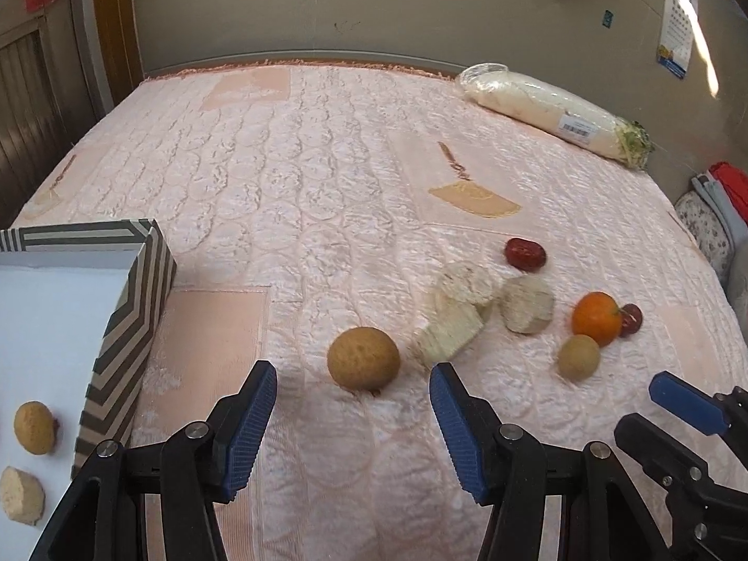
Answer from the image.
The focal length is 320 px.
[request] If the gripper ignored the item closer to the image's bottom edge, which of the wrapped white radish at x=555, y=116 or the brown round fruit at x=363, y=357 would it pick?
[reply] the wrapped white radish
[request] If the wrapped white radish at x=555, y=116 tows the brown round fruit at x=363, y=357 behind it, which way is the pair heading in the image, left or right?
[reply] right
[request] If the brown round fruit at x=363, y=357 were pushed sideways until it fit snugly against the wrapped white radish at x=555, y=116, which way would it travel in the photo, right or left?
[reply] right
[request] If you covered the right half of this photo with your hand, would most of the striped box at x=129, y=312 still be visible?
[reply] yes
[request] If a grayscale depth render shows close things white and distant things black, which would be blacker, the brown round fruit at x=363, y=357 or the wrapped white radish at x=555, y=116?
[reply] the wrapped white radish
